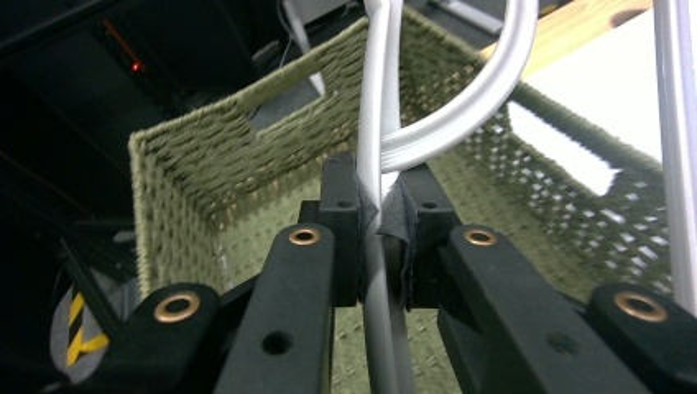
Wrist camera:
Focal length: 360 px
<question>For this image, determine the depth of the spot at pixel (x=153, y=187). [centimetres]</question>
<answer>Approx. 28.1 cm.</answer>
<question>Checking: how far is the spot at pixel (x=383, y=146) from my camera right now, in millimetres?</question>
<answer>Approx. 103 mm.</answer>
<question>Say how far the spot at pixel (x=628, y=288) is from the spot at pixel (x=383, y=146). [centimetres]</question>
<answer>Approx. 6.4 cm.</answer>
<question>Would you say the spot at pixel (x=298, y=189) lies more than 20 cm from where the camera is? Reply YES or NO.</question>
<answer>YES.</answer>
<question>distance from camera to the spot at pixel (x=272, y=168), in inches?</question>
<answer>Approx. 14.4 in.</answer>
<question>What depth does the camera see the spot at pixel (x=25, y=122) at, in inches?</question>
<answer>Approx. 36.9 in.</answer>
